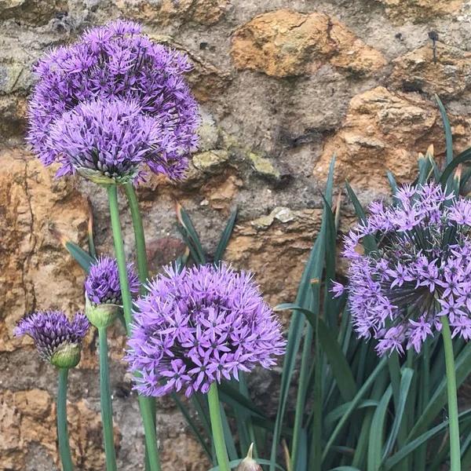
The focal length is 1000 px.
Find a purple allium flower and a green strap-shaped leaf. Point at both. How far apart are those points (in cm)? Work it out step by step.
Purple allium flower: pixel (116, 80), depth ≈ 55.8 cm
Green strap-shaped leaf: pixel (296, 334), depth ≈ 67.2 cm
Offset in the image plane ≈ 18.6 cm
Depth offset = 67.2 - 55.8 = 11.4 cm
Straight-line distance = √(offset in the image plane² + depth offset²) = √(18.6² + 11.4²) = 21.8 cm
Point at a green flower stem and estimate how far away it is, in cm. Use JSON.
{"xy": [121, 257], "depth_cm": 52.2}
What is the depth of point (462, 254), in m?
0.532
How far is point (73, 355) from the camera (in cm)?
58.3
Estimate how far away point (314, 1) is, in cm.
72.6
